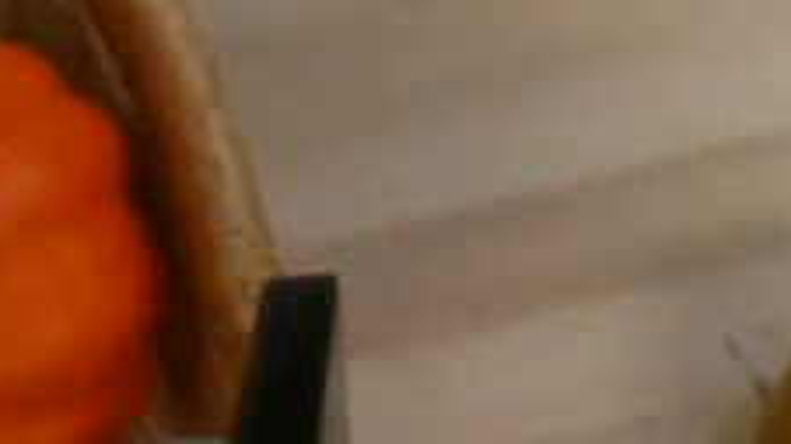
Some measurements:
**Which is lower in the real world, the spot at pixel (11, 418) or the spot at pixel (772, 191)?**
spot at pixel (772, 191)

